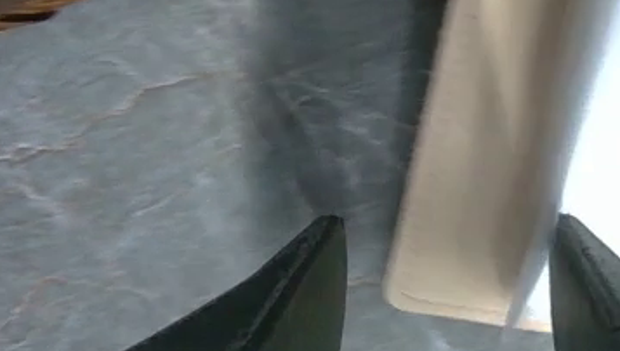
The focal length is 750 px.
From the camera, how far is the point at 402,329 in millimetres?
166

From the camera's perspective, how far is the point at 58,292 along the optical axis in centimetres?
16.8

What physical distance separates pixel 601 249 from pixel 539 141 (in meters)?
0.03

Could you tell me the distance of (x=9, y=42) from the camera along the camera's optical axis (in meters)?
0.15

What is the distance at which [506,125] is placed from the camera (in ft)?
0.47

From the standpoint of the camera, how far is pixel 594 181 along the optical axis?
0.474ft

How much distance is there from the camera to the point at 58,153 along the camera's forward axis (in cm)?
15.6

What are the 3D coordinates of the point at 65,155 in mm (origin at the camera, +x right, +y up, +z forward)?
(-46, 4, 156)

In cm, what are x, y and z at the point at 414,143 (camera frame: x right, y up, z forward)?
(2.1, 0.6, 14.8)

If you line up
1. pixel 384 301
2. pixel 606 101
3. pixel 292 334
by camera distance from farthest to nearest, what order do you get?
pixel 384 301
pixel 606 101
pixel 292 334

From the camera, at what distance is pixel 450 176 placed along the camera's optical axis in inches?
5.89

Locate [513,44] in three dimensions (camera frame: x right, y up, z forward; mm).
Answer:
(38, 25, 137)

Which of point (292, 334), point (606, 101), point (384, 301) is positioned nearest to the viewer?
point (292, 334)

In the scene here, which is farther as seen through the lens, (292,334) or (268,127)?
(268,127)

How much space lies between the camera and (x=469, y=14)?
13.7 centimetres

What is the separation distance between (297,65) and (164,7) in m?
0.03

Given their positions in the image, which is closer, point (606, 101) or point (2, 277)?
point (606, 101)

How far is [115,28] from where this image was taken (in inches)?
5.70

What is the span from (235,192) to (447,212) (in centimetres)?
4.3

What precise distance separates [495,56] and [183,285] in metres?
0.08

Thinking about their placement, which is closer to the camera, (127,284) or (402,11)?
(402,11)

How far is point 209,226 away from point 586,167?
7.7 cm

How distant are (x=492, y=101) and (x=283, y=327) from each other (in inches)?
2.58
